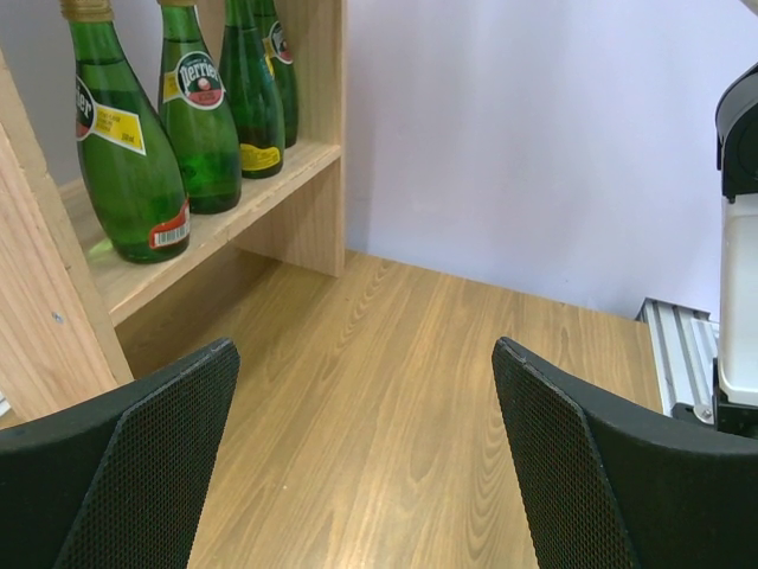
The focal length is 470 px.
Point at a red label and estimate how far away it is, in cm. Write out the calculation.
Location: (167, 234)
Edge pixels: (152, 247), (188, 217)
Span in the image = sqrt((188 - 152)^2 + (247 - 217)^2) = 47 px
Physical span: about 3.7 cm
Distance = focal length * physical span / span in the image = 470 * 3.7 / 47 = 37.0 cm
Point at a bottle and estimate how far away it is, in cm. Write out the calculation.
Location: (127, 160)
Edge pixels: (77, 142), (157, 115)
Span in the image = sqrt((157 - 77)^2 + (142 - 115)^2) = 84 px
Physical span: about 5.6 cm
Distance = focal length * physical span / span in the image = 470 * 5.6 / 84 = 31.3 cm
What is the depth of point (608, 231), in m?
0.692
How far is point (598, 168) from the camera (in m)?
0.647
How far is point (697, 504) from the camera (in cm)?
5.4
